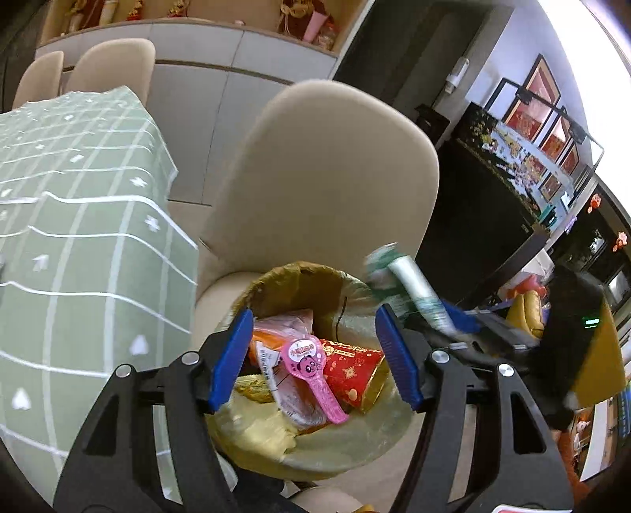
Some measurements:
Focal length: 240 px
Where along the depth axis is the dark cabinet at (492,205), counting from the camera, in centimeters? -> 121.0
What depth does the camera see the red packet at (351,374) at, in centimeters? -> 20.5
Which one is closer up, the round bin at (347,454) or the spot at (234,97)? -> round bin at (347,454)
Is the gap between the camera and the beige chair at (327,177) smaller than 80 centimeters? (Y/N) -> Y
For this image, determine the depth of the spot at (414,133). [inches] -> 15.8
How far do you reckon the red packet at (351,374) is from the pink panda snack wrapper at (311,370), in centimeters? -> 3.7
